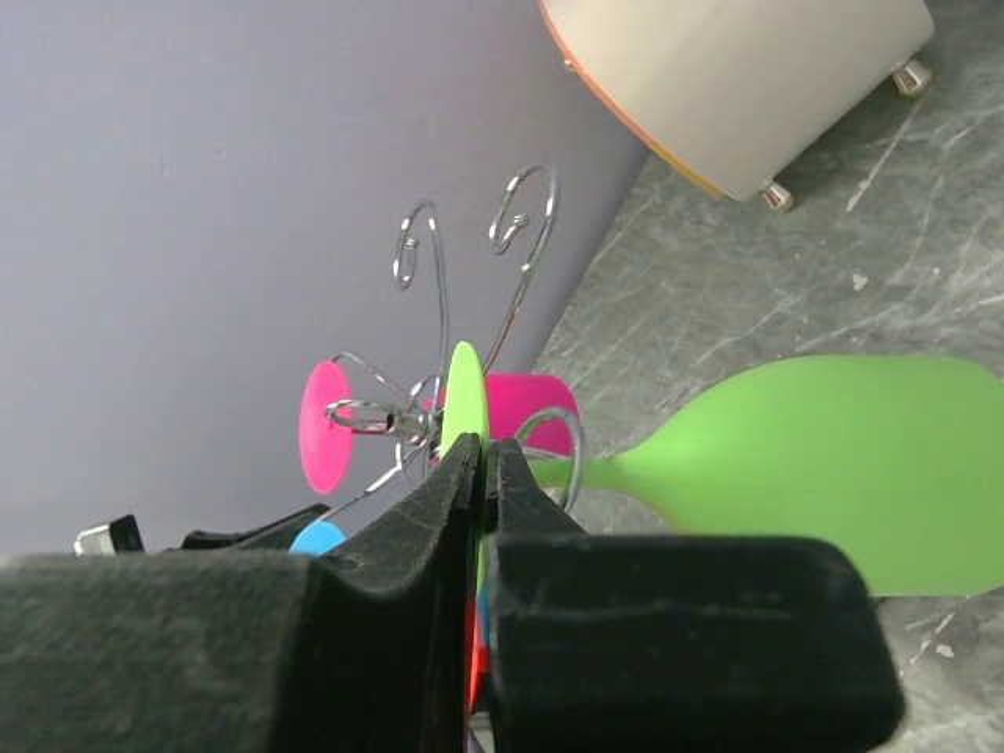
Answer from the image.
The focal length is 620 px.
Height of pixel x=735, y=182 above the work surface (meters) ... 0.096
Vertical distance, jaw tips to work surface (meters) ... 0.365
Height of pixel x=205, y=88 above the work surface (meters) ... 0.437
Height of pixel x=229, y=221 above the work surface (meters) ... 0.381
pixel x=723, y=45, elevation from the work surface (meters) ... 0.187
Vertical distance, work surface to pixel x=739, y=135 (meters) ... 0.132
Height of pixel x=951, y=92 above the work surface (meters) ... 0.000
